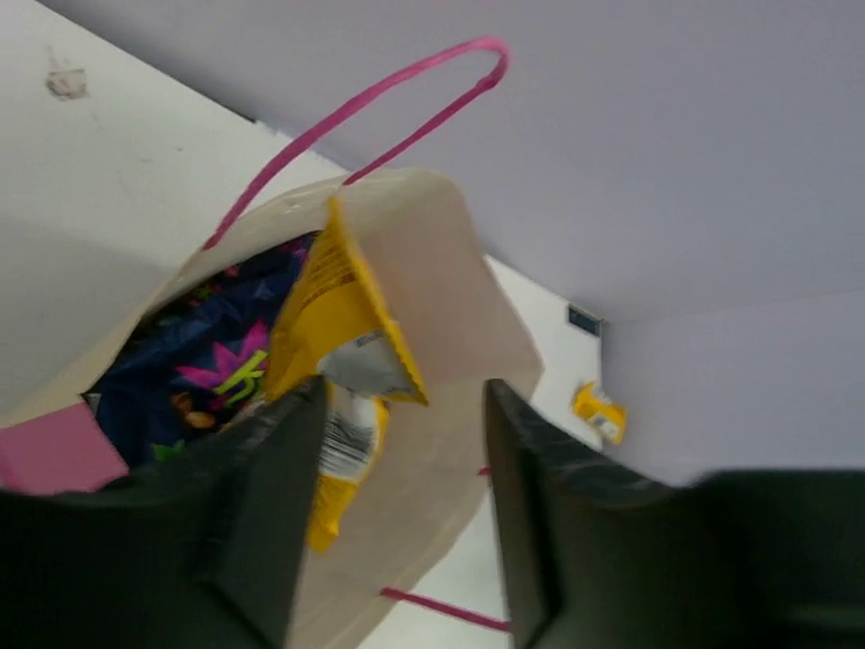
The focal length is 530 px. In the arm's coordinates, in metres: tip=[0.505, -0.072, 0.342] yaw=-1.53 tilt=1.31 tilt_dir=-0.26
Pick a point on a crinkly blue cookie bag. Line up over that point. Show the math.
Crinkly blue cookie bag: at (203, 367)
Where the gripper would land: (128, 435)
Gap right in the picture: about 0.029 m
Gap up in the picture: about 0.040 m
Picture right, in the arm's axes = (cos(yaw), sin(yaw)) = (cos(-1.53), sin(-1.53)) = (0.041, -0.999)
Picture up, in the arm's axes = (-sin(yaw), cos(yaw)) = (0.999, 0.041)
Move = gap right * picture right + gap up * picture up = 0.029 * (0.041, -0.999) + 0.040 * (0.999, 0.041) = (0.041, -0.027) m
Goal = tip + move = (0.505, -0.072) + (0.041, -0.027) = (0.546, -0.099) m
Distance to move = sqrt(0.041^2 + (-0.027)^2) = 0.049 m
Lined up already (within 0.02 m)? 0.049 >= 0.02, so no
